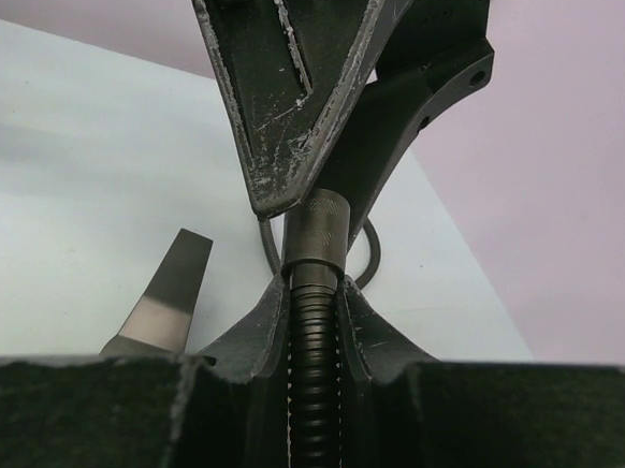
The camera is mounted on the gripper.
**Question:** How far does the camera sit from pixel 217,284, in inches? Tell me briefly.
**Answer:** That's 17.0 inches.

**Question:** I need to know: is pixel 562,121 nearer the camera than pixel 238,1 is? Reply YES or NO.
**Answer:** NO

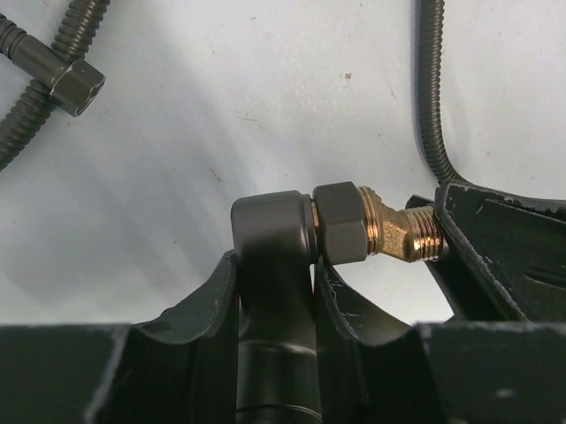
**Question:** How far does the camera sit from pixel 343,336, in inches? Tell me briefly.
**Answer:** That's 2.5 inches.

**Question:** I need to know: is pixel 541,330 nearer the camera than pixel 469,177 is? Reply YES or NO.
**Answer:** YES

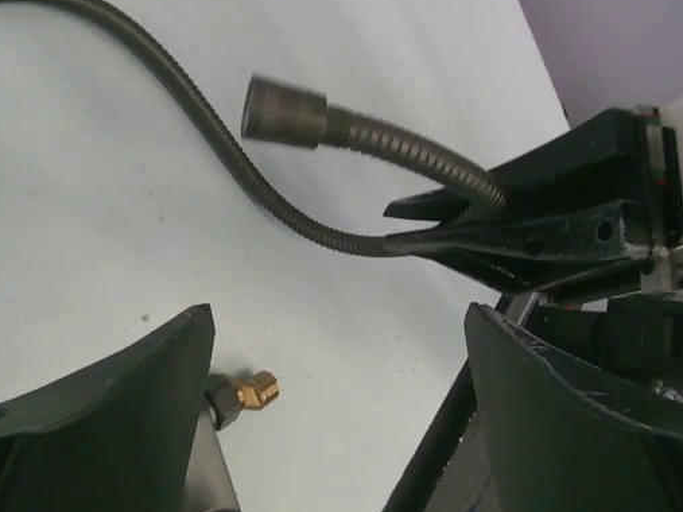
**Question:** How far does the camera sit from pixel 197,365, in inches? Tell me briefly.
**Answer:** That's 5.3 inches.

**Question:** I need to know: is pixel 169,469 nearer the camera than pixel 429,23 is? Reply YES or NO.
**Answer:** YES

